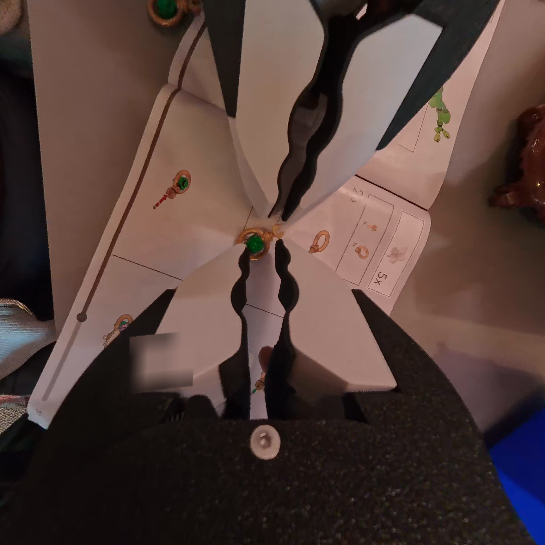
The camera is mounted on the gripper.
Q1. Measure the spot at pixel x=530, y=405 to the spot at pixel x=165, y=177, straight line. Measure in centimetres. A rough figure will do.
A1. ~29 cm

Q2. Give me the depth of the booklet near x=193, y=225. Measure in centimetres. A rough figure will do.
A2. ~14 cm

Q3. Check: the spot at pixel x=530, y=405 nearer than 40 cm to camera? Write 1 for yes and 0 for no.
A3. 1

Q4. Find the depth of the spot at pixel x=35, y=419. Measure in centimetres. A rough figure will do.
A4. ~13 cm

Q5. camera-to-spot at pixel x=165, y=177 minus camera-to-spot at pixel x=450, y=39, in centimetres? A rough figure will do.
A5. ~6 cm

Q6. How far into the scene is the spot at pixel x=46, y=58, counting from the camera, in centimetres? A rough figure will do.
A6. ~13 cm

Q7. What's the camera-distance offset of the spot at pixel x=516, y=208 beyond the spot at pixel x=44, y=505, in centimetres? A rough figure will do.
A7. ~14 cm

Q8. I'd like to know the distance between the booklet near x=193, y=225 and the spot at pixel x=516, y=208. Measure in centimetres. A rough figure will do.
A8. ~22 cm

